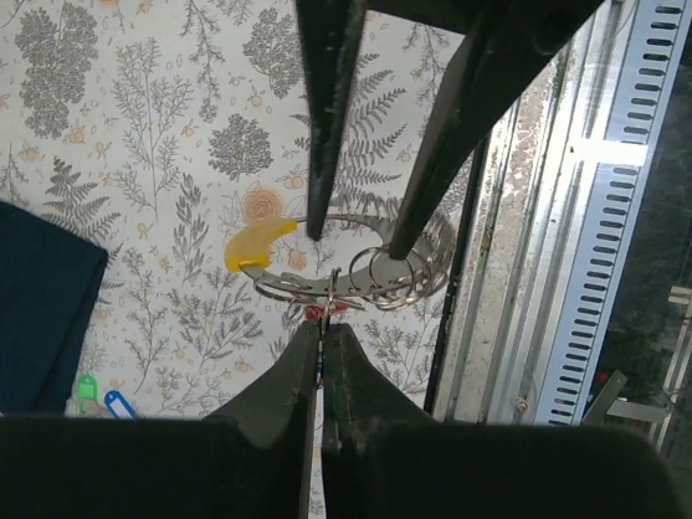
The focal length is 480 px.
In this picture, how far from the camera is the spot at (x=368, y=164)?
17.0 in

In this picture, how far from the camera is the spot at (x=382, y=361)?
18.2 in

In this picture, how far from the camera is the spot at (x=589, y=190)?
16.0 in

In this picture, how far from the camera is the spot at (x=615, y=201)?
16.0 in

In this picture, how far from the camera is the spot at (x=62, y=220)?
19.2 in

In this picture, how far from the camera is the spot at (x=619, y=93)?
15.4 in

